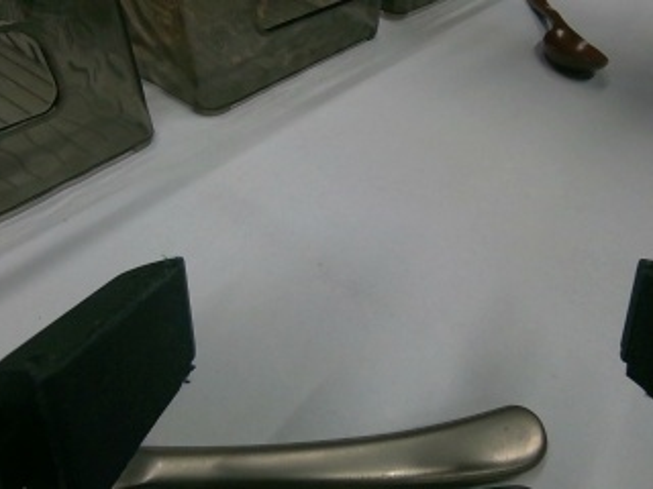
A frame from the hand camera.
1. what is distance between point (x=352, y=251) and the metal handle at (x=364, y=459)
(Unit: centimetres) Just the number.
7.7
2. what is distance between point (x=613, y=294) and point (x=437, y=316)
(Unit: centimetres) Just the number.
7.5
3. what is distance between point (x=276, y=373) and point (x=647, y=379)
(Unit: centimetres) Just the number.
9.8
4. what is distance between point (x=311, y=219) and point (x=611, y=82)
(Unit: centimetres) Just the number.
24.8
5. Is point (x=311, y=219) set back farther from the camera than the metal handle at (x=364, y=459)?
yes
